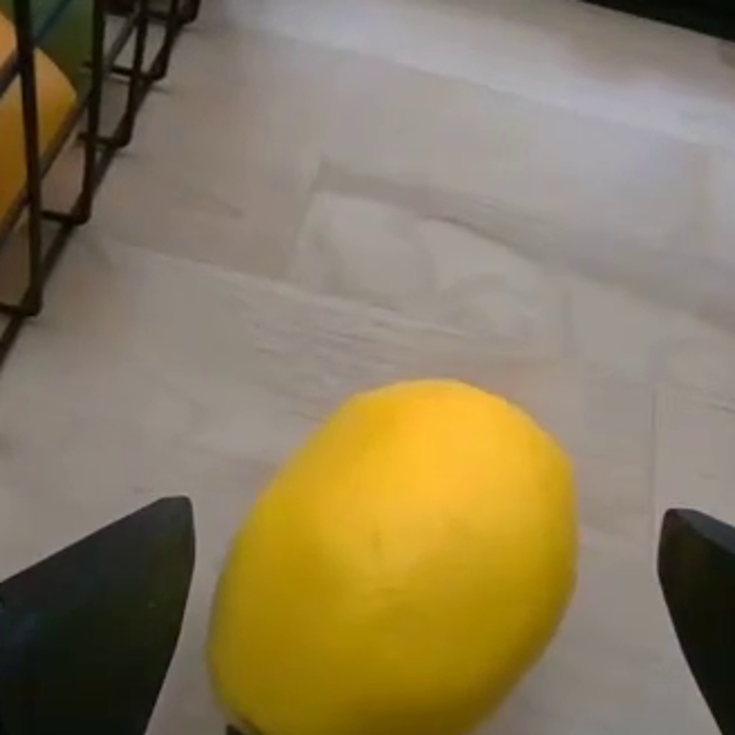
Are my fingertips within 4 centimeters of the yellow lemon at 395,583? (Y/N) Y
